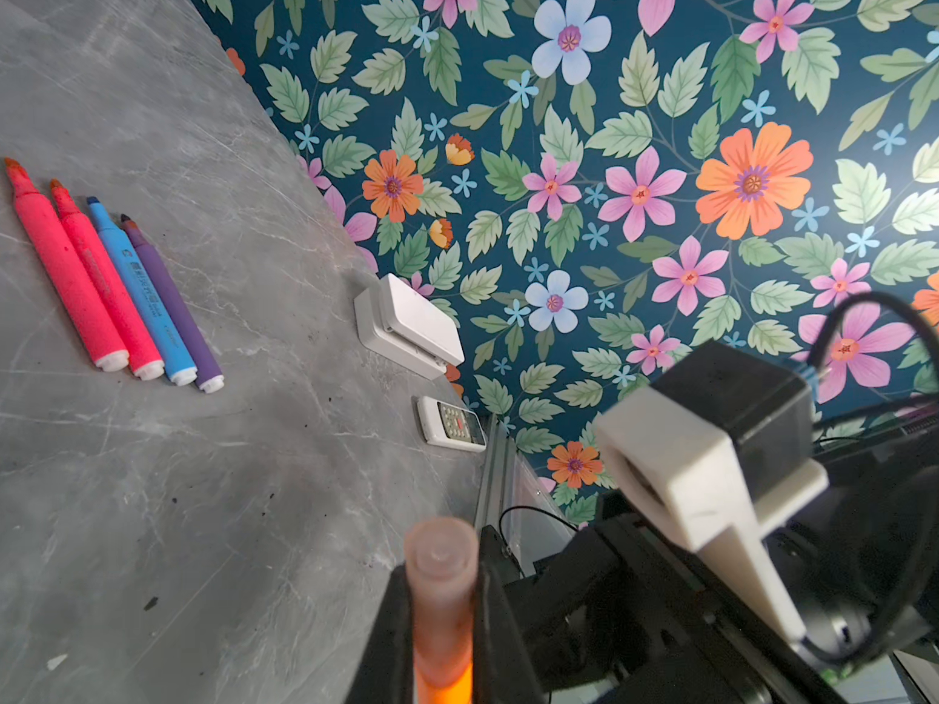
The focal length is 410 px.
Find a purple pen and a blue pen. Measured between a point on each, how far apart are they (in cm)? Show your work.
Purple pen: pixel (211, 378), depth ≈ 25.9 cm
Blue pen: pixel (178, 361), depth ≈ 24.4 cm
Gap in the image plane ≈ 1.5 cm
Depth gap = 25.9 - 24.4 = 1.5 cm
Straight-line distance = sqrt(gap in the image plane^2 + depth gap^2) = sqrt(1.5^2 + 1.5^2) = 2.1 cm
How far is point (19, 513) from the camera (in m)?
0.17
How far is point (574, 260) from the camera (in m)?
0.57
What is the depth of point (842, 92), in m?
0.44
